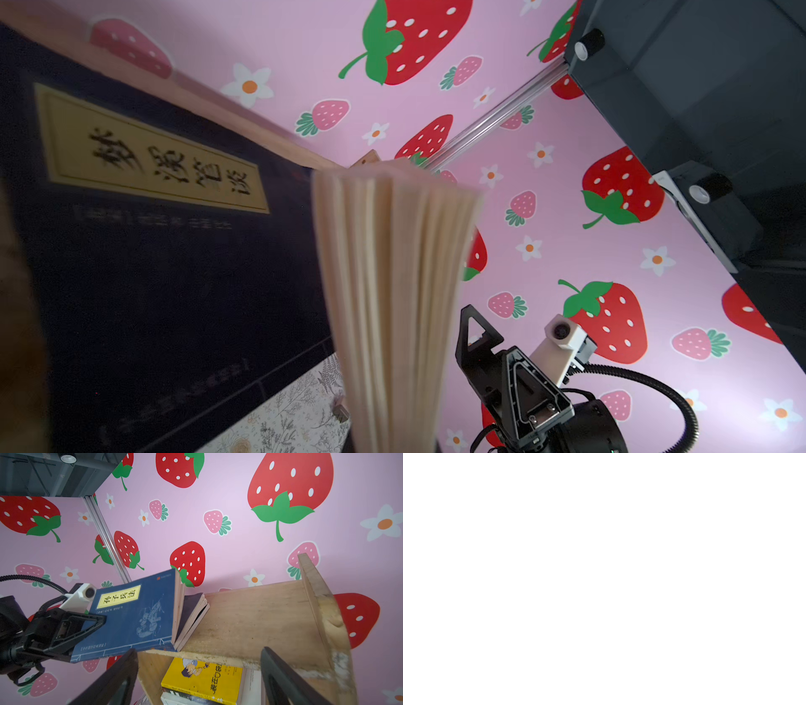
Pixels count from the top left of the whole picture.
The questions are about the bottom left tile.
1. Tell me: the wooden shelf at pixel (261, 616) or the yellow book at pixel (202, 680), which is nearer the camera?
the wooden shelf
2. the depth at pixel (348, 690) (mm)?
roughly 127 mm
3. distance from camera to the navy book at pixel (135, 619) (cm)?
roughly 24 cm
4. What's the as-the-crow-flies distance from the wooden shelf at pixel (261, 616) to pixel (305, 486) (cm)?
roughly 29 cm
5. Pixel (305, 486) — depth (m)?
roughly 0.31 m
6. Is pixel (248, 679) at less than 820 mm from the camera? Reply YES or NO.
YES
